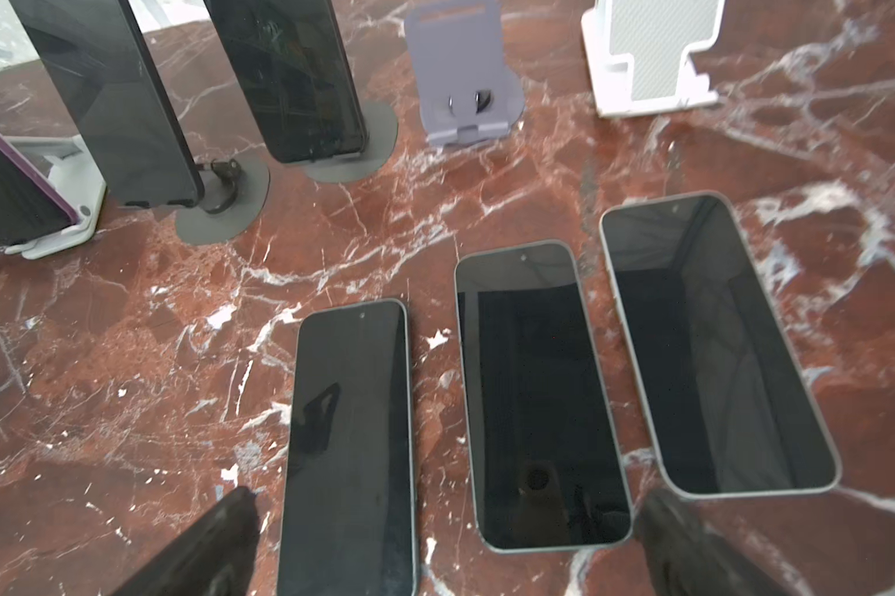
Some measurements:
[request] quick one: in the image, would the phone located at (544, 451) go down or up to get to the white stand located at (652, 21)?
[reply] up
[request] Would the gripper have to move left to line up with the phone located at (544, 451)? Write 1 for yes and 0 for no.
[reply] 0
[request] Which way, right or left, must a person slide the white stand located at (652, 21) in this image to put it in line with the gripper?
[reply] left
[request] Would the fingertips undershoot the level of the white stand located at (652, 21) were the gripper moved 15 centimetres forward along its axis? Write 1 for yes and 0 for no.
[reply] 1
